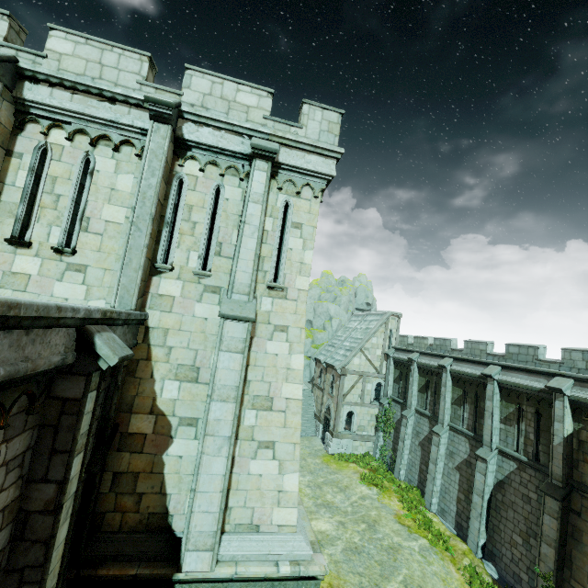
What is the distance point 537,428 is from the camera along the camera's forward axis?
14.5 m

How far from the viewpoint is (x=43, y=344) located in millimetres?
3551

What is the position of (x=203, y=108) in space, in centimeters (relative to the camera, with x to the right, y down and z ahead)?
(-241, -493, 783)

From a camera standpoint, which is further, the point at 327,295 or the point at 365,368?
the point at 327,295

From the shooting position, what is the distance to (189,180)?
25.7ft

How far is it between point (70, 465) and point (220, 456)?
10.3ft

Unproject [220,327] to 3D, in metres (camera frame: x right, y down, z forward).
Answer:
(-1.78, 0.81, 7.07)

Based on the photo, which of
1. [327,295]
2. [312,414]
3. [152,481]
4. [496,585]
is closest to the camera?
[152,481]

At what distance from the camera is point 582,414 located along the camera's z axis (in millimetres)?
12727

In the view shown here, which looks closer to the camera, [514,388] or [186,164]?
[186,164]

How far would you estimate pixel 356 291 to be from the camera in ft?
205

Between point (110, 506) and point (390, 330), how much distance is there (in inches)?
1026

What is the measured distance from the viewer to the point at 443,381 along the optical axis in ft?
66.9

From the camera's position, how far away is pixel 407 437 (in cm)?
2295

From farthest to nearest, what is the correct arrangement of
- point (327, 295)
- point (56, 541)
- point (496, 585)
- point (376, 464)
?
point (327, 295)
point (376, 464)
point (496, 585)
point (56, 541)

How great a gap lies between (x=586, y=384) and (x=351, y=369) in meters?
16.6

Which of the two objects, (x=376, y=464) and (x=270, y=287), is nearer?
(x=270, y=287)

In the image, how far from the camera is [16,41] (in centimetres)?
738

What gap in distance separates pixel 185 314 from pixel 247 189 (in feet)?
11.9

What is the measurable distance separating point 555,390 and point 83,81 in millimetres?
20254

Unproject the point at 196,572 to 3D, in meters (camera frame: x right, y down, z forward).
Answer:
(-2.05, 5.84, 6.16)

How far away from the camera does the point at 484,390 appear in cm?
1755

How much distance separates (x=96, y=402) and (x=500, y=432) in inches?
764
